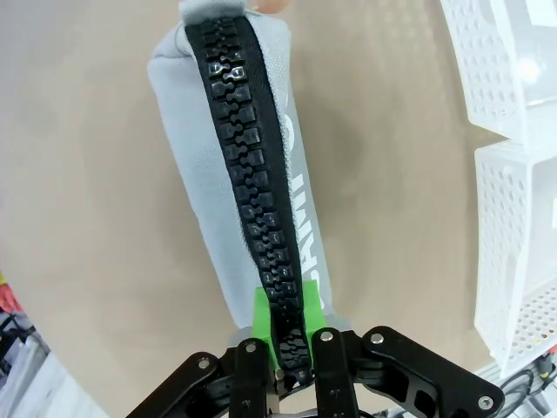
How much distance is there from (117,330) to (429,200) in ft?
0.901

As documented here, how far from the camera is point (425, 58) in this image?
0.649 feet

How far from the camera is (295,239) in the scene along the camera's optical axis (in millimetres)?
136

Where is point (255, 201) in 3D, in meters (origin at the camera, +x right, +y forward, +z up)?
(-0.007, 0.129, 0.006)

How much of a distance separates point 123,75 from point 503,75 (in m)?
0.245

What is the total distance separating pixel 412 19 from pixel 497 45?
7.0 cm

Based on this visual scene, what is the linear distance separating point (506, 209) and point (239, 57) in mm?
212

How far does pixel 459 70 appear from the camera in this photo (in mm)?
203

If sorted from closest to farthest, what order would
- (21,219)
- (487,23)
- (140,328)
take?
(487,23) < (21,219) < (140,328)

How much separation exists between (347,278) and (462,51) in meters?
0.202

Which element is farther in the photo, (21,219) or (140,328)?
(140,328)

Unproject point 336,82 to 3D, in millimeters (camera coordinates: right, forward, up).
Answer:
(42, 196, 89)

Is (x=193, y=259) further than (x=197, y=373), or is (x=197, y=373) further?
(x=193, y=259)

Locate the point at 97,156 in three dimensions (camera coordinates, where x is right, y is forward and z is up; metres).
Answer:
(-0.118, 0.186, 0.040)

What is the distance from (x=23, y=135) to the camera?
0.169 meters

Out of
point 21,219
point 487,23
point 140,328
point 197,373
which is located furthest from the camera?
point 140,328

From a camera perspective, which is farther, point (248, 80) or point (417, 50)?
point (417, 50)

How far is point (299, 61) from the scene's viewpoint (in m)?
0.188

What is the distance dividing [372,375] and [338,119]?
0.526ft

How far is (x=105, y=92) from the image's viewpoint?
17.4cm

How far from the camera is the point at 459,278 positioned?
0.865 feet

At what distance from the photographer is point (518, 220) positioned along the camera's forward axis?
0.581ft

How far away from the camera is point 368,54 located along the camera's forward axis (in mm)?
193
